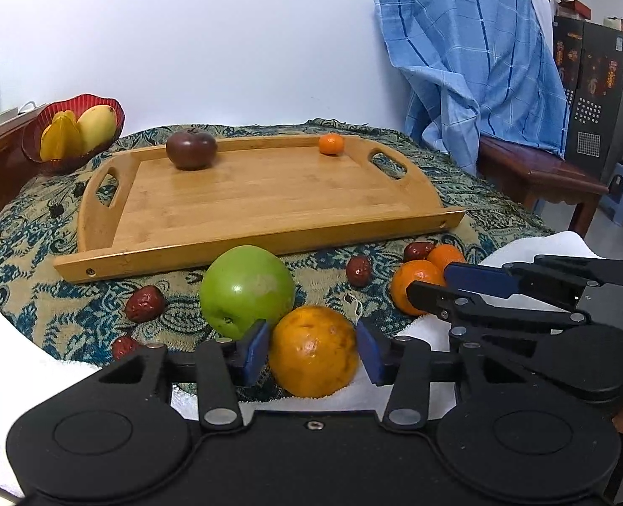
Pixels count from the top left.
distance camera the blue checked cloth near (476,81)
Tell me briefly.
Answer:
The blue checked cloth near (476,81) lies at roughly 69.2 cm from the camera.
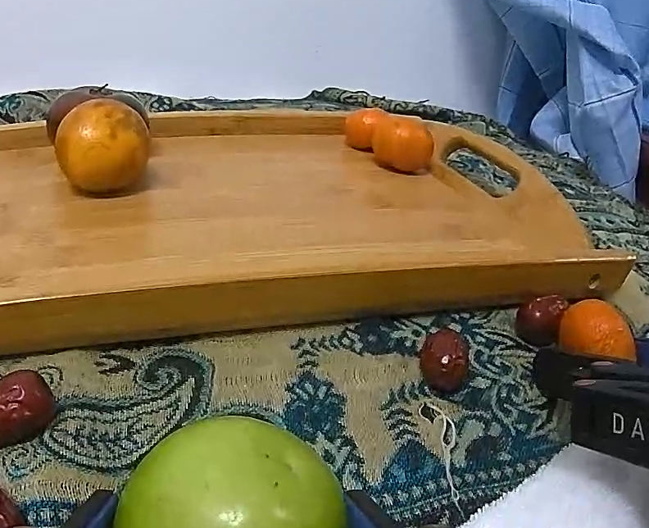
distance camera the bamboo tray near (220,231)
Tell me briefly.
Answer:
The bamboo tray near (220,231) lies at roughly 30.3 cm from the camera.
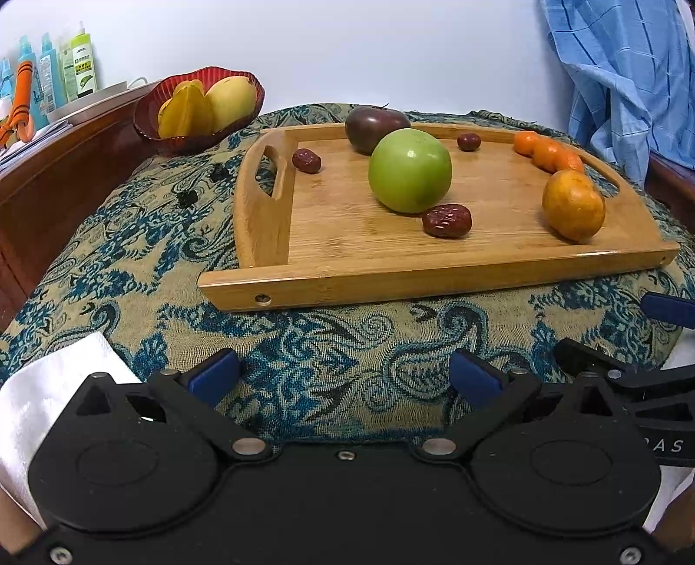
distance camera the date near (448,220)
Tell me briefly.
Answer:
The date near (448,220) lies at roughly 19.6 cm from the camera.
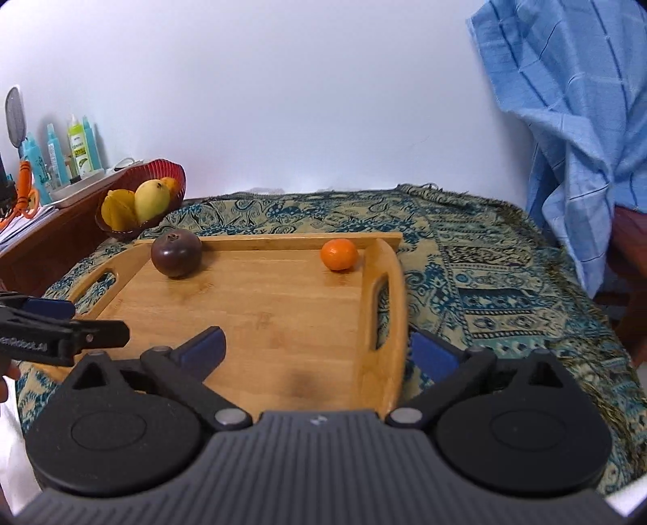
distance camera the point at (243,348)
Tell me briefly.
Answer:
The point at (243,348) lies at roughly 23.6 cm from the camera.
